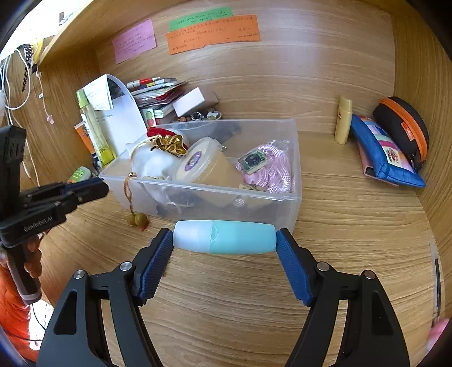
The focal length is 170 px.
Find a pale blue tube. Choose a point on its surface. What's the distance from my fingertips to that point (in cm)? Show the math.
Where the fingertips would meet: at (224, 235), depth ≈ 12.9 cm
Pale blue tube: at (200, 236), depth ≈ 11.1 cm
Ahead = object depth - fingertip depth = 11.1 - 12.9 = -1.8 cm
Right of the fingertips ≈ -1.6 cm
Down from the fingertips ≈ -0.4 cm
Straight-line distance = sqrt(ahead^2 + right^2 + down^2) = sqrt((-1.8)^2 + (-1.6)^2 + (-0.4)^2) = 2.4 cm
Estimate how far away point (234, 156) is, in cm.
31.0
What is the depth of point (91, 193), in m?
0.15
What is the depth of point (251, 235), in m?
0.11
